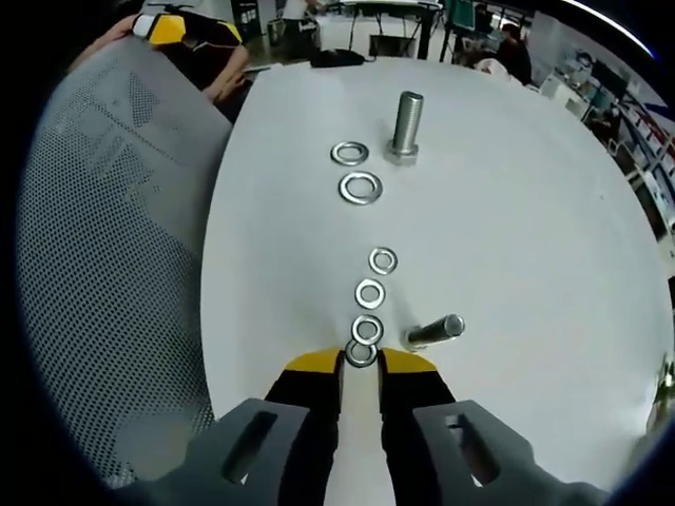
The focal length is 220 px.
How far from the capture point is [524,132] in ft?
0.823

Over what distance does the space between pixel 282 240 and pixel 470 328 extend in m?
0.145

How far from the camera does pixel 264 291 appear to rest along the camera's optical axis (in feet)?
0.462

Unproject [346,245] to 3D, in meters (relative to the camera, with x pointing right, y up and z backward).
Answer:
(-0.003, 0.005, -0.155)

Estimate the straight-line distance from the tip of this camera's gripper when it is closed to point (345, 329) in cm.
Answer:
1.7

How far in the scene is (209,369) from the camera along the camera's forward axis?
11.5cm

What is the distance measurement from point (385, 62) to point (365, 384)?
557 mm

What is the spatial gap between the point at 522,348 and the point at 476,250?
8.6 centimetres

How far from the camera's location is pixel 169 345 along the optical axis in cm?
11.7

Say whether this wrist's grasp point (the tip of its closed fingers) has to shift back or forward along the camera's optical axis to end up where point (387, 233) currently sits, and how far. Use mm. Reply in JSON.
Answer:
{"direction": "forward", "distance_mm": 31}

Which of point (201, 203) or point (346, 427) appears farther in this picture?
point (201, 203)

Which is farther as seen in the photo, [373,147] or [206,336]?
[373,147]

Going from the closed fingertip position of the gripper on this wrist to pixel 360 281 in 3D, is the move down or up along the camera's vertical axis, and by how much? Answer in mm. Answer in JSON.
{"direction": "up", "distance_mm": 36}

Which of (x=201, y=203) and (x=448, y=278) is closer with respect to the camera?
(x=448, y=278)

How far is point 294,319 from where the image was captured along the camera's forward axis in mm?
132

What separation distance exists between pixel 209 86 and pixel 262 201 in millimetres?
780

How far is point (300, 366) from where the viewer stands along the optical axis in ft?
0.295

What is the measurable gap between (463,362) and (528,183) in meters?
0.215

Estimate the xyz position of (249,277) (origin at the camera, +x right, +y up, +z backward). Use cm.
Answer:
(-7.1, -1.8, -14.6)

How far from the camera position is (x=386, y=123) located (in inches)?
8.87

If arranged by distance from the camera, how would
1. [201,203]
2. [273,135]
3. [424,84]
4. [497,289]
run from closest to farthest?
1. [497,289]
2. [201,203]
3. [273,135]
4. [424,84]

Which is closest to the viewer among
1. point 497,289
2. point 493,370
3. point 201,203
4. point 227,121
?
point 493,370

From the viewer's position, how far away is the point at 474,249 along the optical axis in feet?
0.499

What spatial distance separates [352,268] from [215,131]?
258 millimetres

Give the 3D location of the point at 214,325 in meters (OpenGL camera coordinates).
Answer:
(-0.095, -0.052, -0.130)

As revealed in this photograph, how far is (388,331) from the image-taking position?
0.420ft

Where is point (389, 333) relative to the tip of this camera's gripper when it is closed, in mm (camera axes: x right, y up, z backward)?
(12, 6, 0)
